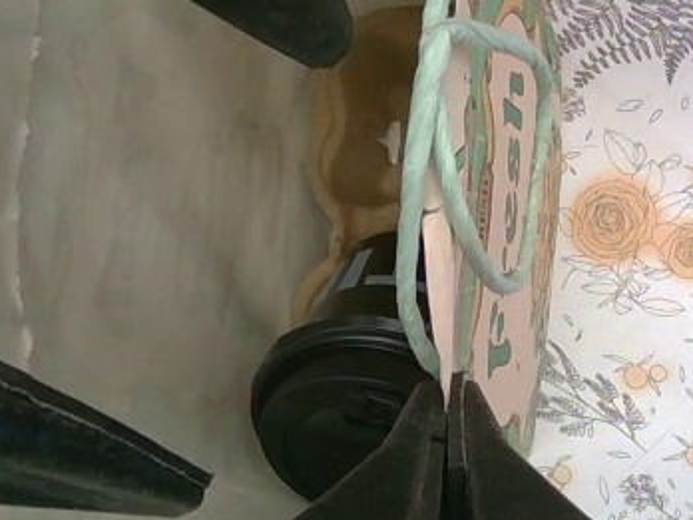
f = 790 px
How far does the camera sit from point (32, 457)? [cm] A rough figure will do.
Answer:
9 centimeters or so.
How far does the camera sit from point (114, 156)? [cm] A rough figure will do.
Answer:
24 centimeters or so.
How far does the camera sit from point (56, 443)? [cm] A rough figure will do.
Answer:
9 centimeters or so.
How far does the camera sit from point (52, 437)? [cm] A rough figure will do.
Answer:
9 centimeters or so.
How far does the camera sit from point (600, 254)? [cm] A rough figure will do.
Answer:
37 centimeters or so.
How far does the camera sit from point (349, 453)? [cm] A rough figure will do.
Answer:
27 centimeters or so.
